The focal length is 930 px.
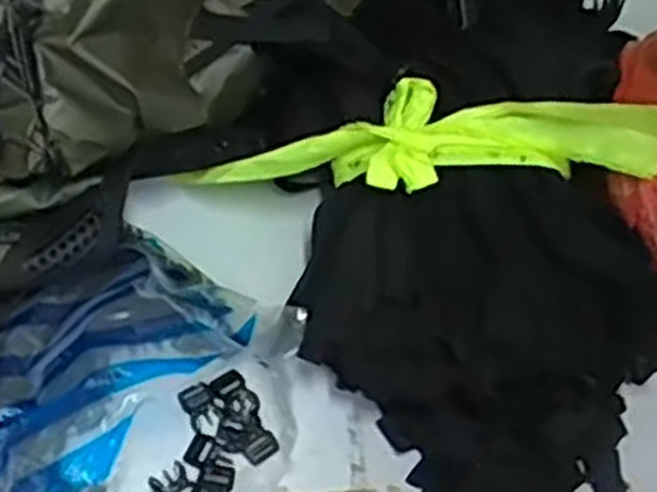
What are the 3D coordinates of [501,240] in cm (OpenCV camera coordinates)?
(10.9, -0.4, 58.0)

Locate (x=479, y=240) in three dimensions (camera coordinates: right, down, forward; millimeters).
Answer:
(94, -4, 578)

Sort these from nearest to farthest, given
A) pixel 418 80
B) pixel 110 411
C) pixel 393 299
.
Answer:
pixel 110 411 < pixel 393 299 < pixel 418 80

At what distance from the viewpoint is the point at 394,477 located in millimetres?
570

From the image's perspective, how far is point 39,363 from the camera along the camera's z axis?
1.788 feet

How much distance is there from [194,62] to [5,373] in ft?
0.888

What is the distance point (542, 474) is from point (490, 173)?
19.1cm

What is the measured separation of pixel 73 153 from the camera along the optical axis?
597 millimetres

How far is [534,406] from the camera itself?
0.562 metres

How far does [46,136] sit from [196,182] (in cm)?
13.1

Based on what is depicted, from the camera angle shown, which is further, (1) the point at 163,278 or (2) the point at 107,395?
(1) the point at 163,278

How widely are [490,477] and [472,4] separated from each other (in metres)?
0.319

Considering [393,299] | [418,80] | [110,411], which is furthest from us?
[418,80]

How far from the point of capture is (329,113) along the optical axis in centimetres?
67.4

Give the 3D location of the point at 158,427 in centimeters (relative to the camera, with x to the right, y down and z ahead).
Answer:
(-10.7, 11.5, 58.5)

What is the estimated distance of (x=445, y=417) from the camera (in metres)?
0.552

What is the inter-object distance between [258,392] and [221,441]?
0.131 feet

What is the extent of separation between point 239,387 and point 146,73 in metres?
0.215

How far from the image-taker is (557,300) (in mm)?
570

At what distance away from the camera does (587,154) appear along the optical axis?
1.909ft

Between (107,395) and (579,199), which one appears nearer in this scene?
(107,395)

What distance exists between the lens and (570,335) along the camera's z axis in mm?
568

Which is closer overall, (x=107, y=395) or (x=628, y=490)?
(x=107, y=395)
